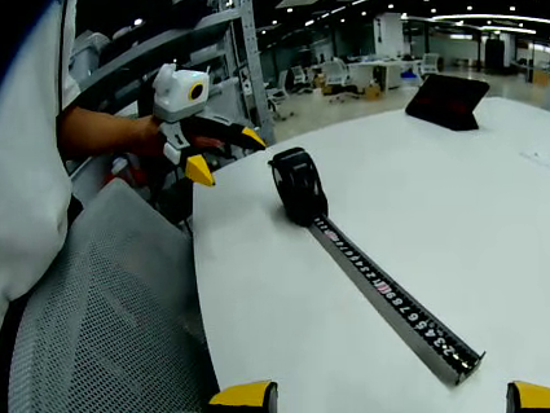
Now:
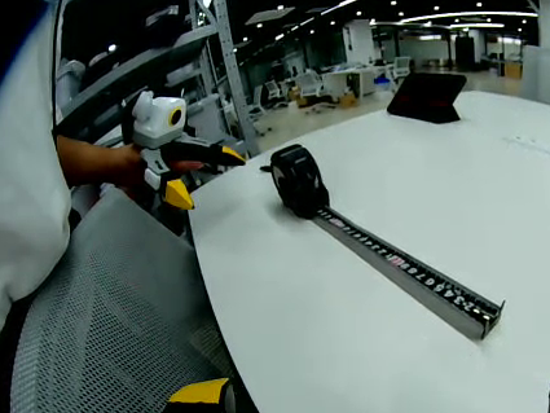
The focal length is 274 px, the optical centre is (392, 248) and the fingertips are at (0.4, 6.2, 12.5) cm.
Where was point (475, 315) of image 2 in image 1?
[453, 361]
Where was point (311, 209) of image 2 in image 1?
[308, 217]
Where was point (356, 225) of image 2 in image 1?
[350, 241]
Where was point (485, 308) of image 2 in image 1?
[465, 355]
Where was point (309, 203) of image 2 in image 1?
[306, 211]
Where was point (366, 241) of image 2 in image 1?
[357, 261]
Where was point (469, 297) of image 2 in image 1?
[450, 340]
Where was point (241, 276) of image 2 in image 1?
[233, 281]
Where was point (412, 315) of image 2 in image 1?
[390, 349]
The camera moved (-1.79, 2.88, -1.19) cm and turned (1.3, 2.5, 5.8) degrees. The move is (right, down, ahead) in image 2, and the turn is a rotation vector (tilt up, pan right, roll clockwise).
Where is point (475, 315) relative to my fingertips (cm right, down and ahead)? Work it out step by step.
In image 1: (453, 361)
Lens distortion: too large to triangulate
Depth ~ 18.5 cm
Right of the camera ~ 5.9 cm
Down from the camera ~ 4.8 cm
Offset = (right, down, depth) - fingertips = (5.9, 4.8, 18.5) - (0.4, 6.2, 12.5) = (5.5, -1.4, 6.0) cm
If I closed now, would that point be between the fingertips? no
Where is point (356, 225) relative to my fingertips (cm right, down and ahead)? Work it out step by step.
In image 1: (350, 241)
Lens distortion: small
With the camera's turn undone = (350, 241) rotated by (-1.3, -2.5, -5.8) degrees = (338, 252)
Disparity in y = 252 - 225 = 27 px
Pixels from centre = 252 - 248 = 4 px
Depth = (focal length * move down - pixels from centre * move ahead) / disparity = (274 * 2.88 - 4 * (-1.19)) / 27 = (789.12 - (-4.76)) / 27 = 793.88 / 27 = 29.4 cm
Right of the camera = (x - centre x) * depth / focal length = (356 - 392) * 29.4 / 274 = -3.9 cm
Down from the camera = (y - centre y) * depth / focal length = (225 - 248) * 29.4 / 274 = -2.5 cm
Offset = (right, down, depth) - fingertips = (-3.9, -2.5, 29.4) - (0.4, 6.2, 12.5) = (-4.3, -8.7, 16.9) cm
If I closed now, would that point be between the fingertips? no
